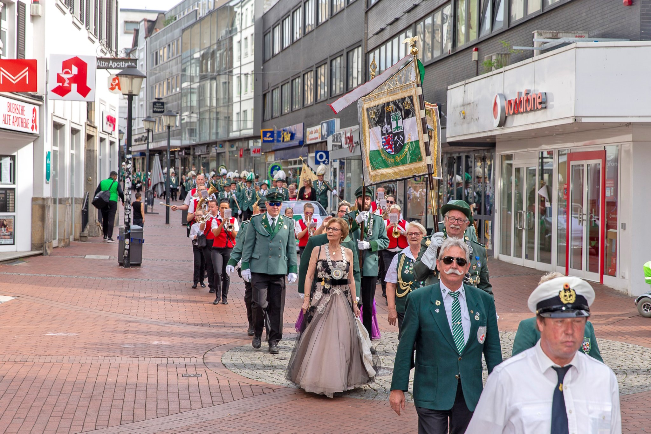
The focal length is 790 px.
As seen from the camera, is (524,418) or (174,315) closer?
(524,418)

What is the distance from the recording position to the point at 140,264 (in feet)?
58.7

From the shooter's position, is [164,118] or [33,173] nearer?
[33,173]

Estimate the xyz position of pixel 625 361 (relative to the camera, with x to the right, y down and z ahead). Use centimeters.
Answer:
(333, 160, 878)

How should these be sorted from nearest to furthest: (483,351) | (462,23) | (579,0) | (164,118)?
(483,351) < (579,0) < (462,23) < (164,118)

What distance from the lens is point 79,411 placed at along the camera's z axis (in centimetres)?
644

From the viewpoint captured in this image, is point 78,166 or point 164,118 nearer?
point 78,166

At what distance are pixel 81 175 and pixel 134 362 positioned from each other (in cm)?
1630

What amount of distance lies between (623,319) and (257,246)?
5.78 m

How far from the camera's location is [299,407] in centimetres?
678

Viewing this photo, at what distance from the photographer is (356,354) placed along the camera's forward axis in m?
7.19

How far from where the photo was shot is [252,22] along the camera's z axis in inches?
2066

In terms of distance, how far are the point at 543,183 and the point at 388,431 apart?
12123mm

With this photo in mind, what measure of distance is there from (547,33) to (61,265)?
11373 millimetres

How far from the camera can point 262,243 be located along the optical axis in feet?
30.7

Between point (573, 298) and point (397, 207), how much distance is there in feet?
31.7

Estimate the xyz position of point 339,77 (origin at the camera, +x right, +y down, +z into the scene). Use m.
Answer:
(0.65, -6.55, 36.97)

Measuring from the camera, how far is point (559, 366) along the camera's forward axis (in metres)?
2.78

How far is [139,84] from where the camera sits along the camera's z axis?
58.4 feet

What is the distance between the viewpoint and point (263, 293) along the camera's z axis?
9.34 m

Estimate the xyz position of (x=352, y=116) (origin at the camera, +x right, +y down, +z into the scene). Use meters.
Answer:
(1.19, -4.32, 34.06)

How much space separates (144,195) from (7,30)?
17.6m

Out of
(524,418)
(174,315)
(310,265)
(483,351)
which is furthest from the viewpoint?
(174,315)
